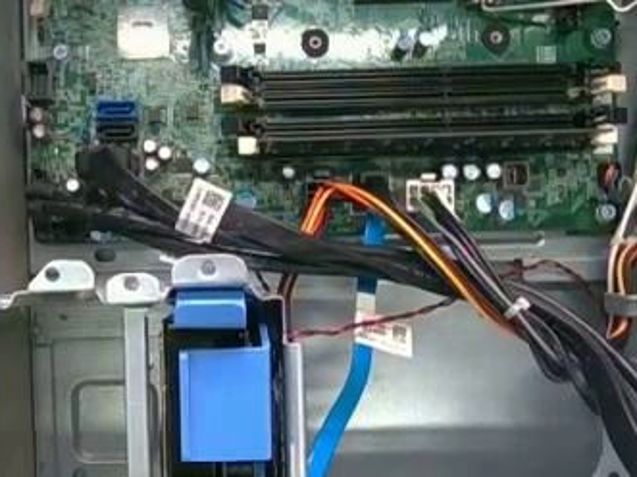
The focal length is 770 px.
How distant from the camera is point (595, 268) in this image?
13.35 inches

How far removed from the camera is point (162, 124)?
0.32 meters

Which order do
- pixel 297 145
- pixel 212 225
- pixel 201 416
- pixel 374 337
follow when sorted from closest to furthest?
pixel 201 416
pixel 212 225
pixel 374 337
pixel 297 145

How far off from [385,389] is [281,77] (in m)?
0.14

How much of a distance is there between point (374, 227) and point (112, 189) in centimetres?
9.6

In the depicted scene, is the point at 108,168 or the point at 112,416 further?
the point at 112,416

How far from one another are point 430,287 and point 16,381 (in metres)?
0.16

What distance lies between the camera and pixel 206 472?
17.7 cm

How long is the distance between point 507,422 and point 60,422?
0.20m

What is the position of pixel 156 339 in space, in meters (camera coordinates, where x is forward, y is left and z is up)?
(0.182, 0.039, -0.025)

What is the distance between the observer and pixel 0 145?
0.27 m

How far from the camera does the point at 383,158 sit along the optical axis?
0.32 metres

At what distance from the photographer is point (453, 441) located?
34.2 centimetres

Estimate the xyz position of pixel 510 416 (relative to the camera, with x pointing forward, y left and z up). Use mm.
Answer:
(346, -84, -79)

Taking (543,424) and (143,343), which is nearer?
(143,343)

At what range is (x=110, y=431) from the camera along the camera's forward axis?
1.046 feet

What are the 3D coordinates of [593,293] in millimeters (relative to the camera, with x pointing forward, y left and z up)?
(338, -115, -24)

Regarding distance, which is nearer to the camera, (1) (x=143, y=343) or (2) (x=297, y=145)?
(1) (x=143, y=343)

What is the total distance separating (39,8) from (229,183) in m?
0.11

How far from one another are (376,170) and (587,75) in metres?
0.09

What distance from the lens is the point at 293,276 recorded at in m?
0.27

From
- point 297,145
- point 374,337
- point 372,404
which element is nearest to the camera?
point 374,337

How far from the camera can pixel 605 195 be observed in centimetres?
33.6
